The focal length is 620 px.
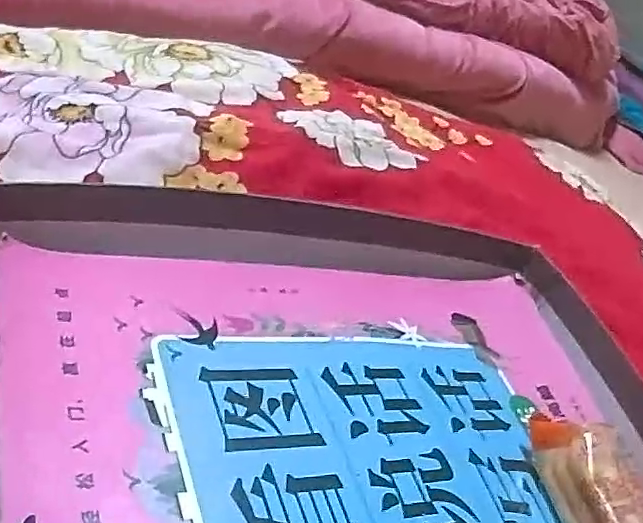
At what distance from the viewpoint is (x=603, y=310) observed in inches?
15.06

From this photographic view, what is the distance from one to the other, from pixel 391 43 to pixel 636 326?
431mm

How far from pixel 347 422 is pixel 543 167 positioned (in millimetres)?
456

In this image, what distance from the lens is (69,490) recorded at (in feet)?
0.506

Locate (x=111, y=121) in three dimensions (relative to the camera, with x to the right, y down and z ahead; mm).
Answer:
(-116, -86, 341)

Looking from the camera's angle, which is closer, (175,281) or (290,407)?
(290,407)

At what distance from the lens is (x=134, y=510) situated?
158 millimetres

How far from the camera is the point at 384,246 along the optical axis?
319 mm

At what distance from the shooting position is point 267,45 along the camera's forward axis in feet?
1.999

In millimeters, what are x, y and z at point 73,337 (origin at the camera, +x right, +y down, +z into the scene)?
(-86, 25, 202)

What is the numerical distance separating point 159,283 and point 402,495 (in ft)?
0.412

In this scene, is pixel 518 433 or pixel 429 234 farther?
pixel 429 234

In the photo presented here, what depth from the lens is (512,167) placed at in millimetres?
541

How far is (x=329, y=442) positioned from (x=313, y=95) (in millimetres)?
344

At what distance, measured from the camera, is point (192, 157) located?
1.115 ft

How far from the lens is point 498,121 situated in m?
0.848

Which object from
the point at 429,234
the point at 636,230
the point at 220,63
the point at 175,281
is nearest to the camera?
the point at 175,281

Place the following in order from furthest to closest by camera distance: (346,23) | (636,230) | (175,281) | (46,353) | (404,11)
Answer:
(404,11) → (346,23) → (636,230) → (175,281) → (46,353)

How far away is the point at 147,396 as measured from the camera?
0.640ft

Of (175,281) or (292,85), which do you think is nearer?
(175,281)

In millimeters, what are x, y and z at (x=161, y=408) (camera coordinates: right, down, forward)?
(-52, 48, 193)

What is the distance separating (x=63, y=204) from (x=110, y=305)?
0.050 meters

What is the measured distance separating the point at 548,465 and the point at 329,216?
5.85 inches
